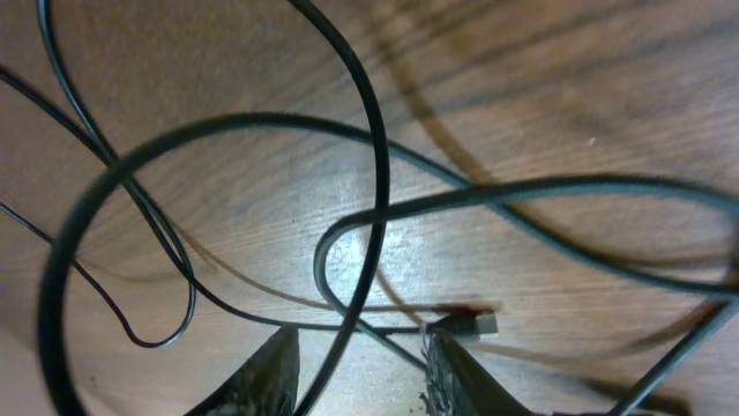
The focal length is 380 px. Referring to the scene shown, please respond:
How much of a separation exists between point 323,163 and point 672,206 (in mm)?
104

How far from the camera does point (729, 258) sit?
0.329ft

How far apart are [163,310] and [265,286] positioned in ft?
0.426

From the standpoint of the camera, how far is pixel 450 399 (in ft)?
0.231

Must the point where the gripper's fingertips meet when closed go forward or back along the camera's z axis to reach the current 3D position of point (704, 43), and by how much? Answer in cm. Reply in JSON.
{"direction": "back", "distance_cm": 1.9}

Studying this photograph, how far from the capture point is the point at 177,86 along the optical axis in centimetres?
13.8

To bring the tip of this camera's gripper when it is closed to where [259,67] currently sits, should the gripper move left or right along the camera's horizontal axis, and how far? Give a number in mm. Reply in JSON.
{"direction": "left", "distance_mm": 34}

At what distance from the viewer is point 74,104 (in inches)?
6.51

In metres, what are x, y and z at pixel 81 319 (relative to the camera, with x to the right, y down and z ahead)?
(-0.295, 0.117, 0.384)

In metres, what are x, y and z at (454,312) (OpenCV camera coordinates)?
(0.037, 0.044, 0.156)

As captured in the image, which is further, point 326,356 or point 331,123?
point 326,356

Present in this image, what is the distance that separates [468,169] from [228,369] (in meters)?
0.278

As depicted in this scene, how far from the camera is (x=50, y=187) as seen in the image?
0.751 ft

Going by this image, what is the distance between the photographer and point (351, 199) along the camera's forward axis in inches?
5.48

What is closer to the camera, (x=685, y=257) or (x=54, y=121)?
(x=685, y=257)

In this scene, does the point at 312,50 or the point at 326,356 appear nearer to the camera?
the point at 312,50

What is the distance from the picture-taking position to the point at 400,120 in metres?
0.113

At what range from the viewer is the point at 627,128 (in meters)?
0.091

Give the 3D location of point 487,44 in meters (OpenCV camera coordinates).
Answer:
(0.030, -0.040, 0.091)

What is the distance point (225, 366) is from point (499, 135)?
29.2 cm

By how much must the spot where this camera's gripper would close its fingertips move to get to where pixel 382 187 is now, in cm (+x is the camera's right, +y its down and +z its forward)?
(0.6, -4.1, 3.1)

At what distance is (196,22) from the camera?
11.9cm

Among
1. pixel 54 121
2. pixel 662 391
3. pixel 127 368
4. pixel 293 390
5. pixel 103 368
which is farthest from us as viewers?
pixel 103 368

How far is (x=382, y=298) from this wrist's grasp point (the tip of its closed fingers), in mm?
75

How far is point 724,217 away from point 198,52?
0.161 meters

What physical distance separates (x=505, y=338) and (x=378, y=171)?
3.55 inches

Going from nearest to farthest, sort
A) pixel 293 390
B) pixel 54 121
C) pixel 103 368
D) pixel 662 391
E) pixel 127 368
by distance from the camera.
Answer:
1. pixel 293 390
2. pixel 662 391
3. pixel 54 121
4. pixel 127 368
5. pixel 103 368
